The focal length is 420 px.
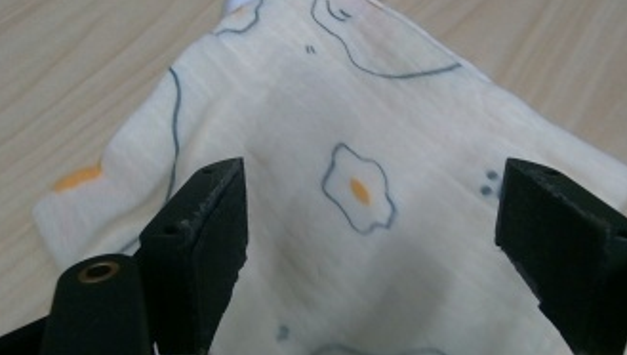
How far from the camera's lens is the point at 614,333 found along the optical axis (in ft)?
0.225

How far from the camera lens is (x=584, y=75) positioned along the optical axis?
0.164m

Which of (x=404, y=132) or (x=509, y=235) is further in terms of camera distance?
(x=404, y=132)

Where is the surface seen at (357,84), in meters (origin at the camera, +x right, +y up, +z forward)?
(0.016, 0.034, 0.151)

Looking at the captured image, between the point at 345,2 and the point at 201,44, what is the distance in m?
0.058

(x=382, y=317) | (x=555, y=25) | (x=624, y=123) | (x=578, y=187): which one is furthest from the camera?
(x=555, y=25)

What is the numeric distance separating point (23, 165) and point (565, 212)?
0.582 feet

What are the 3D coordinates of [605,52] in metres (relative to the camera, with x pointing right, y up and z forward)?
(0.126, 0.054, 0.169)

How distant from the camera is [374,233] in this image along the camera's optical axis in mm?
137

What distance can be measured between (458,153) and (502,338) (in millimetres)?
60

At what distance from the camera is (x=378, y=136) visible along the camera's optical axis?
0.144 meters

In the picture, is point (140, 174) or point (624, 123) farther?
point (624, 123)

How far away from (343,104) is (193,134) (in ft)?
0.174

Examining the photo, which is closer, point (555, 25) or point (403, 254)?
point (403, 254)

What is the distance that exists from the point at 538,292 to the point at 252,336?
8.3 cm

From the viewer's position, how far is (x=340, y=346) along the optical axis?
0.128 m

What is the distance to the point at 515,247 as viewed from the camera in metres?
0.091

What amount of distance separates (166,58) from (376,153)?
0.332 ft

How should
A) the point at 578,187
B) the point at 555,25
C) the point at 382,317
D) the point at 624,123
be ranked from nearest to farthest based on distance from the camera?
the point at 578,187 → the point at 382,317 → the point at 624,123 → the point at 555,25

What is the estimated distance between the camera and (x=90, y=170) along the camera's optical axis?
134 mm

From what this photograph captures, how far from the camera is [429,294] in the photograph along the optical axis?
13.3cm

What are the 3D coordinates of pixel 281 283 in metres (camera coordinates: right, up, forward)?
(-0.010, -0.033, 0.134)

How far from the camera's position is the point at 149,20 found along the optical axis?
0.188m
